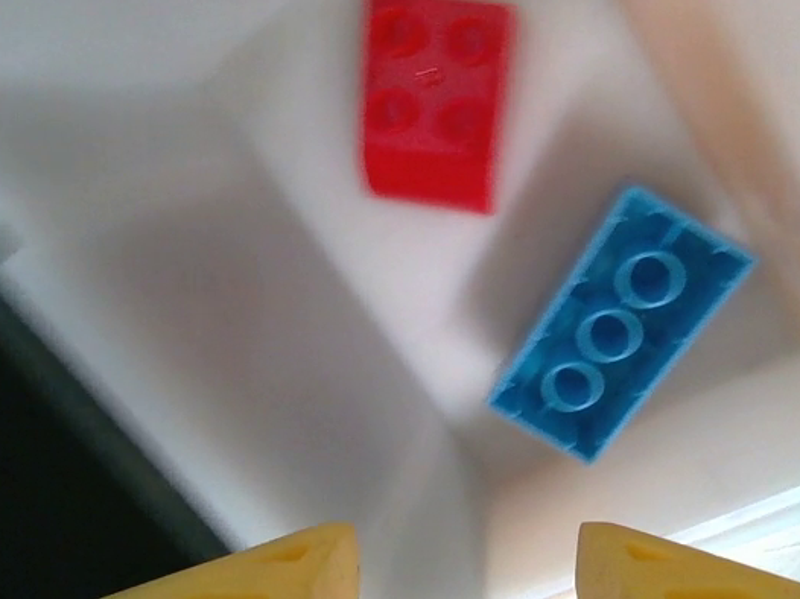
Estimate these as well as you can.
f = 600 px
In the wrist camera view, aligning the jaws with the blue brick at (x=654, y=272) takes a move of 1.7 in to the right and 0.9 in up.
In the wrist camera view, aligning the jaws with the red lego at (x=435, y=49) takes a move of 0.3 in to the left and 2.8 in up.
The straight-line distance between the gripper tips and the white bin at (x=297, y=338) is 4.3 in.
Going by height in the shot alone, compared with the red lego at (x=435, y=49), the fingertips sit lower.
